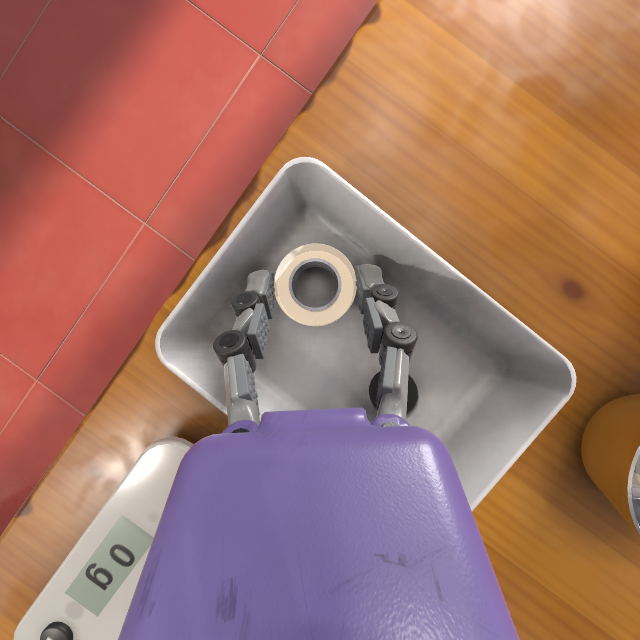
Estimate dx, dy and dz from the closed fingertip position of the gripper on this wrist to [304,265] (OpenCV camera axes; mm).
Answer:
(-6, -17, 7)

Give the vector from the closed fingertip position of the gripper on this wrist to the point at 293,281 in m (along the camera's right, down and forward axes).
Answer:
(-0.013, -0.008, 0.009)

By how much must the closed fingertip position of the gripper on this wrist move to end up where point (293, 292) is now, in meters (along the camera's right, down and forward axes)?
(-0.012, -0.001, 0.006)

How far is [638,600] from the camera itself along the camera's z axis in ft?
0.512

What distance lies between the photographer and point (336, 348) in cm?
15.0

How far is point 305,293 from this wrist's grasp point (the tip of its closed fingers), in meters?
0.021

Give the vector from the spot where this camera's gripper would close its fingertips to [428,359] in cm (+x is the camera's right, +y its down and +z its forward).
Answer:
(6.9, 3.8, 2.0)

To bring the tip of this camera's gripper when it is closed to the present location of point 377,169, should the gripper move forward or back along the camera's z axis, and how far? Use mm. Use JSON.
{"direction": "forward", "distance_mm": 19}

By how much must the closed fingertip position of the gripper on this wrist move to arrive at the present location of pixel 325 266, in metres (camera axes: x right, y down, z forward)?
(0.006, -0.017, 0.010)

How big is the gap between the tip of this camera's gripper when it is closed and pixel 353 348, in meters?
0.044

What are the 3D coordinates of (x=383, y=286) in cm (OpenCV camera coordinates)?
(3.0, -1.6, 11.5)

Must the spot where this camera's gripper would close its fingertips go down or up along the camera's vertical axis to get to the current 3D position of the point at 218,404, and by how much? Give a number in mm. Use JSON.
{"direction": "down", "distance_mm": 54}

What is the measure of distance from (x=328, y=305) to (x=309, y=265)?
0.027 metres

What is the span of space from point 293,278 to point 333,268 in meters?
0.023

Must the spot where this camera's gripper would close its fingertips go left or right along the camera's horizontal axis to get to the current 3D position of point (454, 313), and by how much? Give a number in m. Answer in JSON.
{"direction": "right", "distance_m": 0.080}

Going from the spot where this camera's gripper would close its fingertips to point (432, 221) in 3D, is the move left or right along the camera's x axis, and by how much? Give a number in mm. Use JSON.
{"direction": "right", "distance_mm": 71}

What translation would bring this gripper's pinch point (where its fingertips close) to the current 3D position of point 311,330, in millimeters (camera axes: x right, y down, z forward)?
(-3, 20, 21)

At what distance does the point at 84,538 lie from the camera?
0.467 ft

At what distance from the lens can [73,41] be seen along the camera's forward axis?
726mm

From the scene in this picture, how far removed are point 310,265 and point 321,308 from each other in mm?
27
